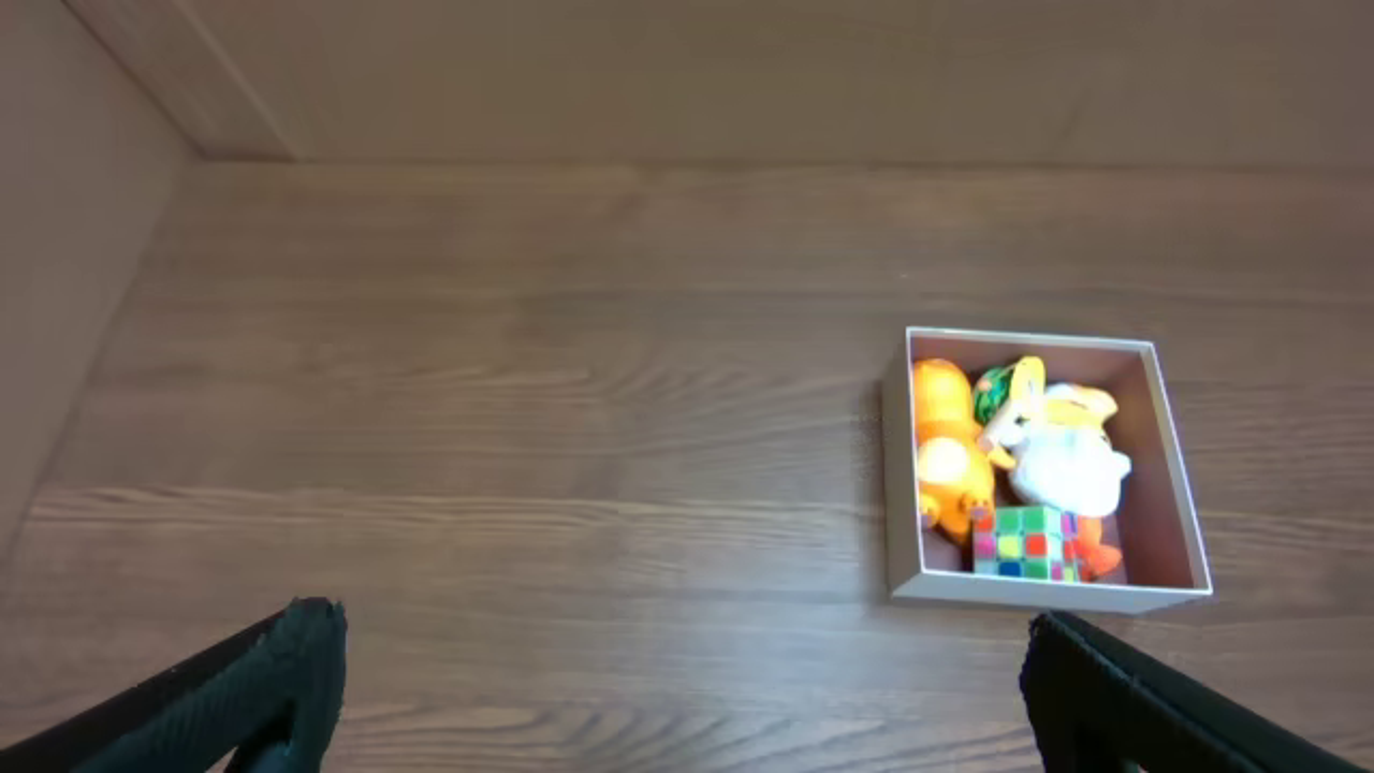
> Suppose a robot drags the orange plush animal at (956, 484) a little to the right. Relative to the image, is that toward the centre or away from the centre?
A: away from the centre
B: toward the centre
A: away from the centre
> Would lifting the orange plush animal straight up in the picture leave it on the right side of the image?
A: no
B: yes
B: yes
